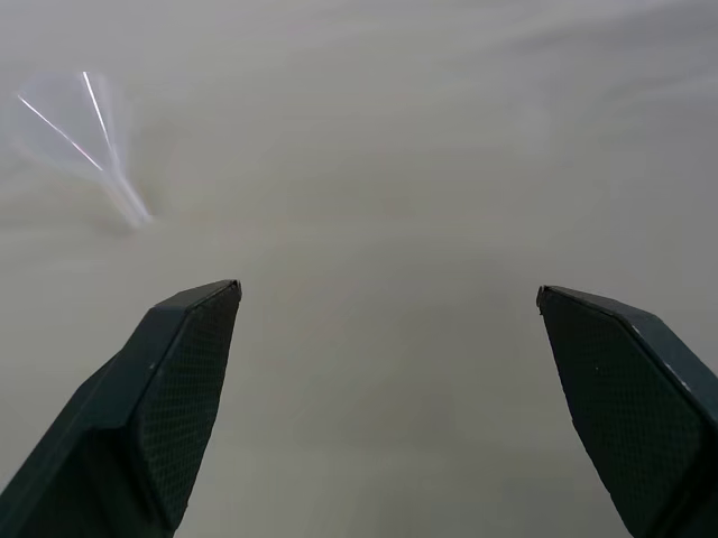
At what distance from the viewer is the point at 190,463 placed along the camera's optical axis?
2.79 inches

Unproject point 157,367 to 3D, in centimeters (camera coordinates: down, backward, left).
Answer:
(1.4, -6.3, 2.9)

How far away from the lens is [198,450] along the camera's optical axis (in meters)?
0.075

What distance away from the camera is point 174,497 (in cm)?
6.6

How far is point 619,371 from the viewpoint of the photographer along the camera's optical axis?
0.235ft

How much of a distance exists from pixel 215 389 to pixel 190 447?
0.014m

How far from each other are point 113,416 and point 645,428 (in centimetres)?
7.5

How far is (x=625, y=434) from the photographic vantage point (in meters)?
0.070

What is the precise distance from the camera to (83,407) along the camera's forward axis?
5.8 cm

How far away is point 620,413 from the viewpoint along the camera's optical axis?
0.071m

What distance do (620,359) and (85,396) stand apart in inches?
3.16

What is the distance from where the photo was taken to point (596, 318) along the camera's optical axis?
78 millimetres

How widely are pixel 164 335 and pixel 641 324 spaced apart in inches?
2.99

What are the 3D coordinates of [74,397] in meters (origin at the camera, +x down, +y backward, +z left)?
(0.017, -0.059, 0.039)

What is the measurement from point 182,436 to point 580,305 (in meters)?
0.074

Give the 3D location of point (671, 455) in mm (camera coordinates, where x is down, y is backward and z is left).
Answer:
(26, -61, -43)

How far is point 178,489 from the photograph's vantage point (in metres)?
0.067

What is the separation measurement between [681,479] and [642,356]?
0.017m
